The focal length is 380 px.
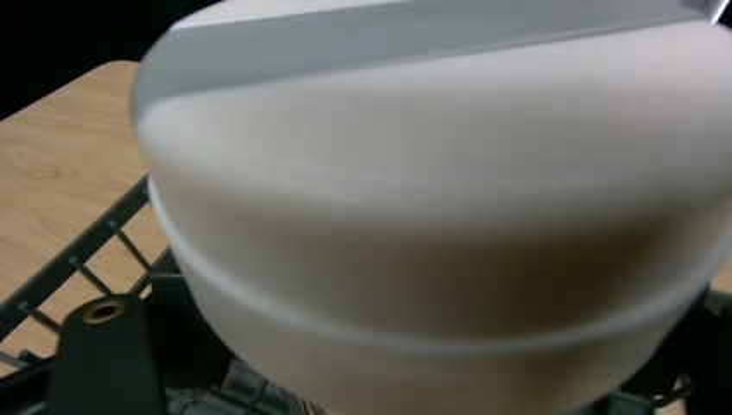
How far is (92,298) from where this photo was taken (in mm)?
245

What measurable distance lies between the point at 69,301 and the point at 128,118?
0.717 feet

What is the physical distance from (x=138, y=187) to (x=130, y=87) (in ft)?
1.155

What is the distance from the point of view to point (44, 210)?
0.302m

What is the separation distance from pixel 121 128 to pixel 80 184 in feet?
0.264

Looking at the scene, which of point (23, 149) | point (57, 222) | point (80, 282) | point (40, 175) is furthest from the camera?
point (23, 149)

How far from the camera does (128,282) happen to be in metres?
0.252

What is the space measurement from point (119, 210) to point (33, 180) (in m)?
0.259

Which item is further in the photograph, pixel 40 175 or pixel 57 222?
pixel 40 175

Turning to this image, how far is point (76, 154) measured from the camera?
1.153 feet

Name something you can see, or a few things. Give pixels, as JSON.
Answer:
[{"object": "white bowl", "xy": [432, 215]}]

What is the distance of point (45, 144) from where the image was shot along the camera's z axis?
36.6cm

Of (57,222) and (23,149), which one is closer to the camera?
(57,222)

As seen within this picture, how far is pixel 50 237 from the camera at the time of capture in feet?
0.924

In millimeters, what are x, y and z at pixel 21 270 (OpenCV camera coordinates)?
(-242, 45, 262)

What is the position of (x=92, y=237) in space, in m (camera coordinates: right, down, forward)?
(-0.108, 0.012, 0.147)

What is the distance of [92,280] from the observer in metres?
0.149

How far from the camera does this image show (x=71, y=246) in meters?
0.141
